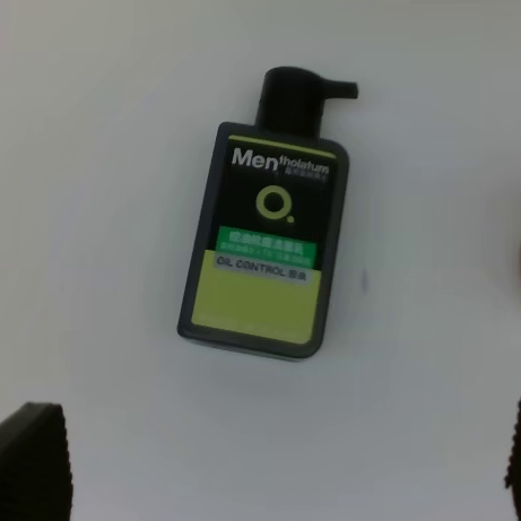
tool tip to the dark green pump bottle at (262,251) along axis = 17.4 cm
